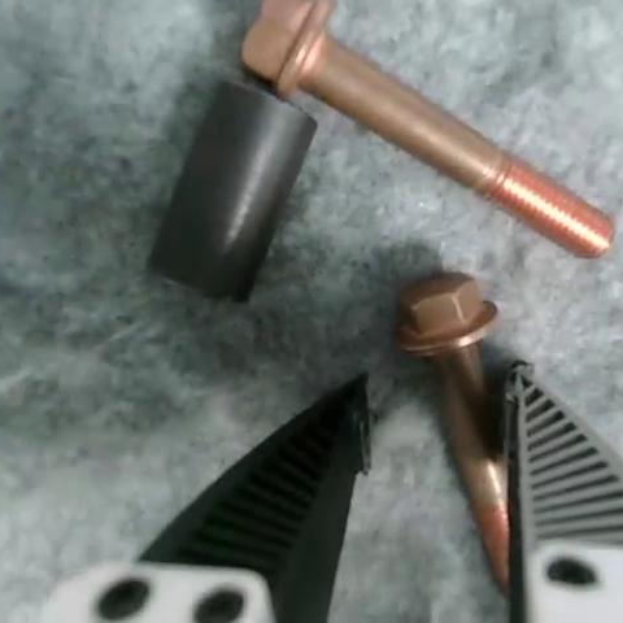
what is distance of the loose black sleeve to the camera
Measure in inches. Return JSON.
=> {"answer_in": 3.8}
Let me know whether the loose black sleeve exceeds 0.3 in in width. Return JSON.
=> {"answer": true}
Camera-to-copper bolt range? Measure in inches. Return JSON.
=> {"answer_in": 4.4}
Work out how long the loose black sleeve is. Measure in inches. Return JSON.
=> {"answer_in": 1.3}
